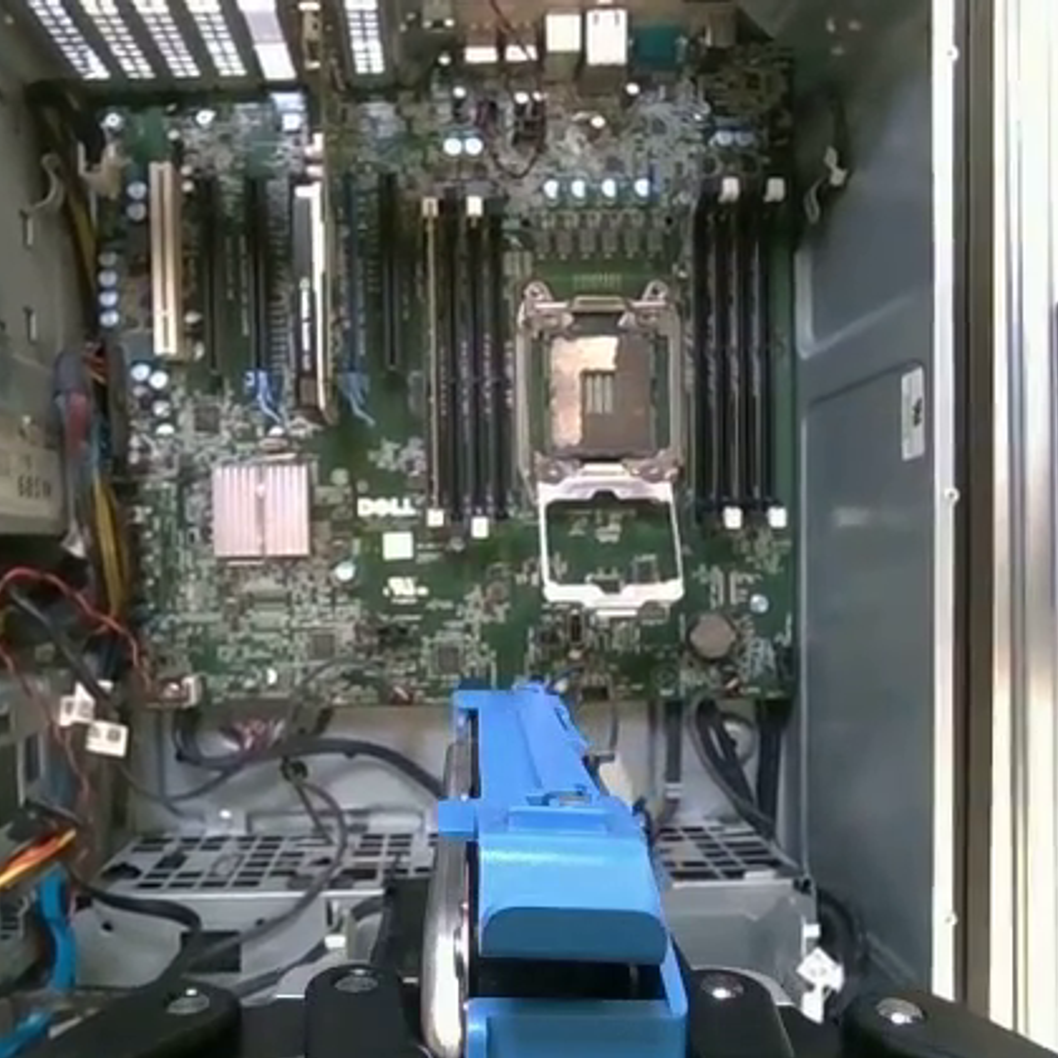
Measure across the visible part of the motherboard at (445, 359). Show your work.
Actual size ≈ 29.3 cm
Opposite edges: (443, 59), (449, 697)
Size in the image = √((449 − 443)² + (697 − 59)²) = 638 px
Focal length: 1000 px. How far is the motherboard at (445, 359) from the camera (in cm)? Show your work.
Distance from the camera = focal length × actual size ÷ size in the image = 1000 × 29.3 ÷ 638 = 45.9 cm
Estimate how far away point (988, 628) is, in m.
0.324
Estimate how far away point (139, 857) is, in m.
0.452
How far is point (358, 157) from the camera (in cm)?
45.9
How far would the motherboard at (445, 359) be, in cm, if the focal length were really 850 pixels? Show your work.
Distance from the camera = focal length × actual size ÷ size in the image = 850 × 29.3 ÷ 638 = 39.0 cm
